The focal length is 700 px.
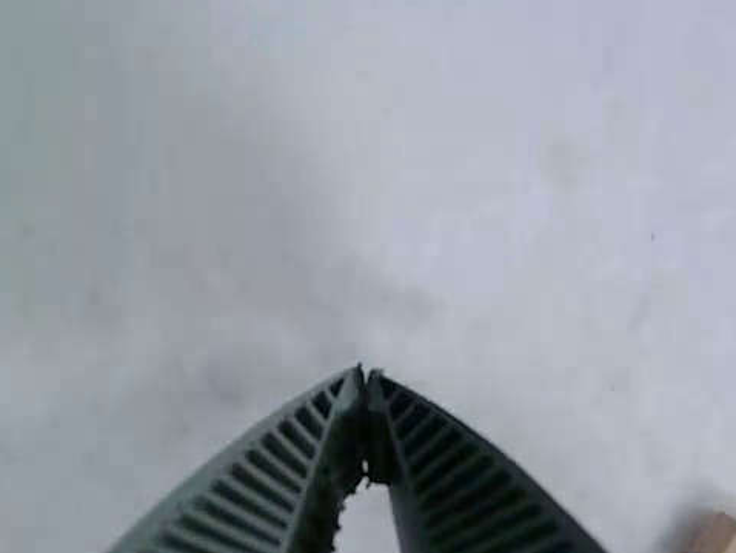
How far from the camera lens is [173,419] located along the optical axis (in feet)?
0.447

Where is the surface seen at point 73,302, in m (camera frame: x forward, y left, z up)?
(0.133, 0.055, -0.005)

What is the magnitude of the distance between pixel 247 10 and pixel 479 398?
0.289 ft

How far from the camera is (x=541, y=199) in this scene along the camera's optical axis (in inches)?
5.58

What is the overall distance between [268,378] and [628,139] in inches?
3.45

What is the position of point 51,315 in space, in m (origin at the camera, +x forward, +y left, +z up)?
(0.132, 0.059, -0.007)

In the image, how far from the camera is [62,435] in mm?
134

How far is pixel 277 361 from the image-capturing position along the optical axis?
13.8cm

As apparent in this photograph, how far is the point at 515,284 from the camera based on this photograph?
143 mm

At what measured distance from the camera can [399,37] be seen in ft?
0.442

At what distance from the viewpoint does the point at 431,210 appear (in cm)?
13.9

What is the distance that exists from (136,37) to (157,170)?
2.4 centimetres

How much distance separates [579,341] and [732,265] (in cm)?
3.7

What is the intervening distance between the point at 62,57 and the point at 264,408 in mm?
75

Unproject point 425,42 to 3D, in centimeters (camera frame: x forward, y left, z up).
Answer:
(13.5, -1.1, 4.6)

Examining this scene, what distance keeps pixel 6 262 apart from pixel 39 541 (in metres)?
0.053

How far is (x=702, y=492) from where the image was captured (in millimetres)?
151

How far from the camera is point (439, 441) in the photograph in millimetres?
106
